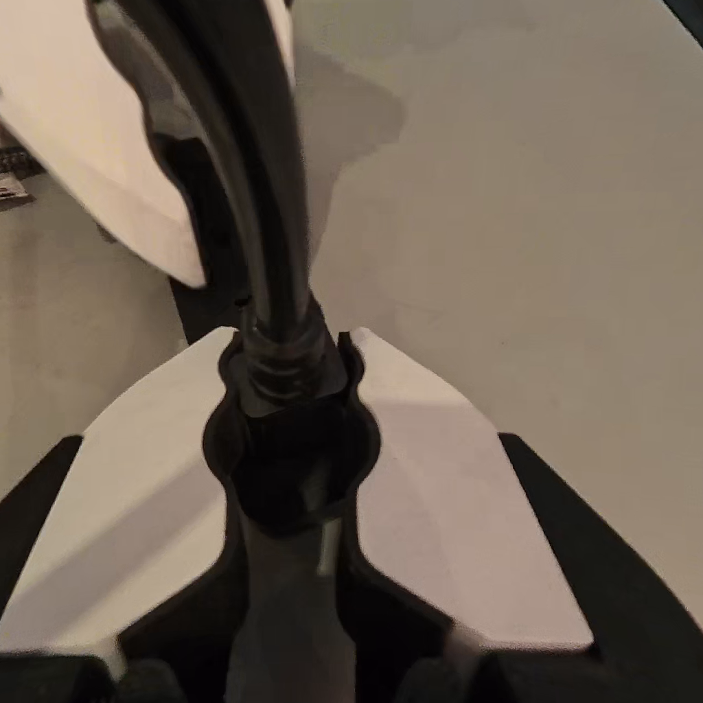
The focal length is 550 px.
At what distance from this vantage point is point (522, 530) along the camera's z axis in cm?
7.9

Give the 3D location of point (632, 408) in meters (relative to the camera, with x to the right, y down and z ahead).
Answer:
(0.081, 0.017, 0.172)

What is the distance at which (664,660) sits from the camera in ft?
0.211

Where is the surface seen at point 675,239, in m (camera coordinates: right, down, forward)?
(0.108, -0.037, 0.202)

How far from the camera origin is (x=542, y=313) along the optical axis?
18.7 centimetres

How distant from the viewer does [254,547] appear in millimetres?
148

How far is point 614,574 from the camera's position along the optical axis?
0.243 ft

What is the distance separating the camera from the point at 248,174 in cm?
6.0

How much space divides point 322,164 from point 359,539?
0.170 m

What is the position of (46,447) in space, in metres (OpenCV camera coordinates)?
(-0.094, 0.030, 0.159)

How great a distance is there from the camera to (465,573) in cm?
7.2

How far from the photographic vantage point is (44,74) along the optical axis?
0.338ft

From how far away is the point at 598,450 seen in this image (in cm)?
16.6
